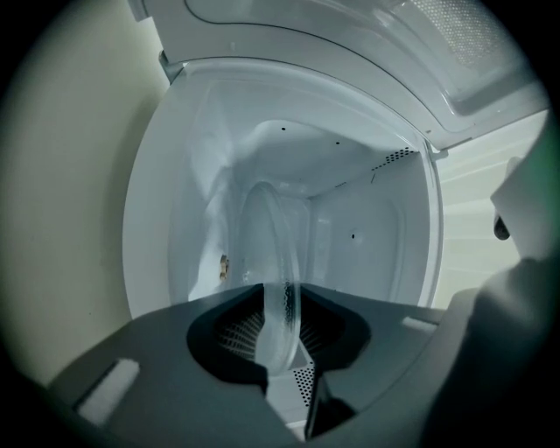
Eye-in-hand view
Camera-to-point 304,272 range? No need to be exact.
11 inches.

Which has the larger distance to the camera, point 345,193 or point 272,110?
Point 345,193.

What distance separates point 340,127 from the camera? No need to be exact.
4 inches.

